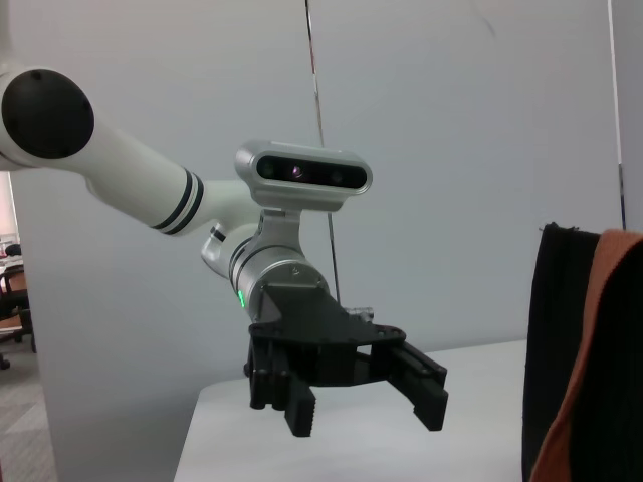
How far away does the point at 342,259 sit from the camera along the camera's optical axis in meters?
0.836

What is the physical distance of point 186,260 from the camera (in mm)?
809

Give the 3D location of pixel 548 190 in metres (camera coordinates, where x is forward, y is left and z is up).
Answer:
(0.850, -0.305, 0.073)

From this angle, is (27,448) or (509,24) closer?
(509,24)

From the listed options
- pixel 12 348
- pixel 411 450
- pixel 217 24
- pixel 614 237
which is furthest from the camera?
pixel 12 348

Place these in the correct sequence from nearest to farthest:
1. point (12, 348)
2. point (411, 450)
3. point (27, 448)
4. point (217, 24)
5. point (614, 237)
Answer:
point (614, 237) < point (411, 450) < point (217, 24) < point (27, 448) < point (12, 348)

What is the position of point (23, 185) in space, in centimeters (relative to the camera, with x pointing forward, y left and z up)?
(77.6, 38.5, 7.2)

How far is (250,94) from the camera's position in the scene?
31.07 inches

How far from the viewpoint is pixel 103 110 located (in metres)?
0.771

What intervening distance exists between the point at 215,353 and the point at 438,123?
0.434 meters

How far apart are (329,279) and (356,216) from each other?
9.5 cm

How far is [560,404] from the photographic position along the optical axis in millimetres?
327

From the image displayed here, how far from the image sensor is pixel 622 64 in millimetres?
831

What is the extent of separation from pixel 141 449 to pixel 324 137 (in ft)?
1.599

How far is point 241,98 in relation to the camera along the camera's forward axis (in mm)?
789

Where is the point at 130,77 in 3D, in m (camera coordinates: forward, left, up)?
(0.769, 0.248, 0.207)

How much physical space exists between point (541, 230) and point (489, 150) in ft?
0.444

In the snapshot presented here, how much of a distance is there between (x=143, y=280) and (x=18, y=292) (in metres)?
3.166

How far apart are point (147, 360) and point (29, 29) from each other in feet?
1.445

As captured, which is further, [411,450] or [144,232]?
[144,232]

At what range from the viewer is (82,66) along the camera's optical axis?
0.760 meters

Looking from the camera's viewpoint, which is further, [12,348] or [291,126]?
[12,348]

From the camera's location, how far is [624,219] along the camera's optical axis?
0.865 meters
